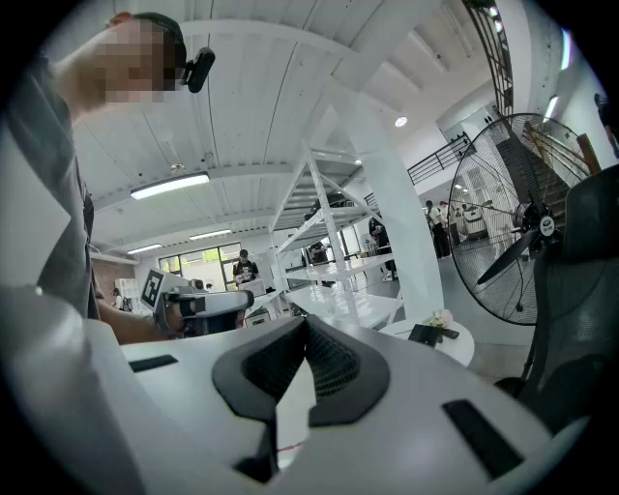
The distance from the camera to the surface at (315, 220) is 1.05 meters.
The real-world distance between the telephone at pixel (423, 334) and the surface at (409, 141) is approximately 6.96 meters.
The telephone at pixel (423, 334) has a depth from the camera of 0.46 meters.
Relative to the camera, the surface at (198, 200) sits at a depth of 2.61 meters.
